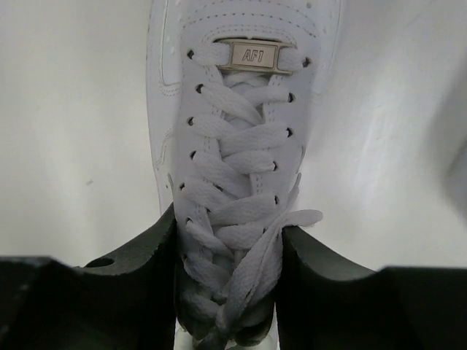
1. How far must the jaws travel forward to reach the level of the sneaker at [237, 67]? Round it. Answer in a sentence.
The gripper's remaining advance to be level with the sneaker at [237, 67] is 1 cm.
